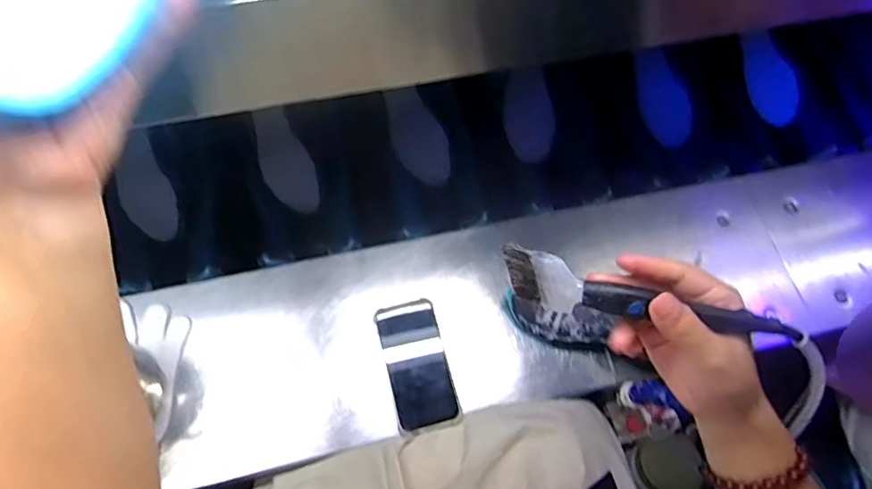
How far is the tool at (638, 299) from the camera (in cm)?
32.6
